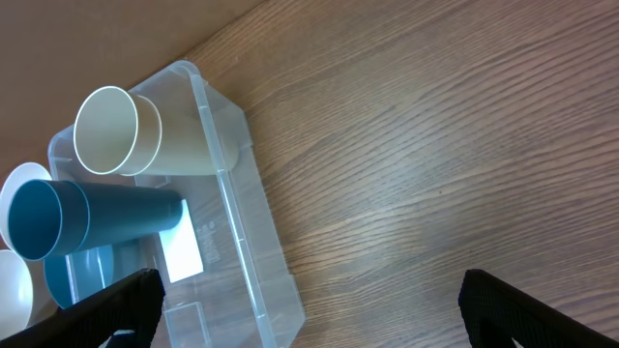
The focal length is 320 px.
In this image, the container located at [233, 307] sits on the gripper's left.
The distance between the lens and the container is 48.0 centimeters.
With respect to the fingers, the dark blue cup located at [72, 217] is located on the left.
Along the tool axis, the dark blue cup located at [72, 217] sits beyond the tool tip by 21.2 centimeters.
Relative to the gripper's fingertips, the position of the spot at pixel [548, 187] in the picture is higher.
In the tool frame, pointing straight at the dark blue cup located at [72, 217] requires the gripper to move down.
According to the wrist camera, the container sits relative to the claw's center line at 31.7 centimeters down.
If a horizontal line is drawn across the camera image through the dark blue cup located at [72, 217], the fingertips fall below it.
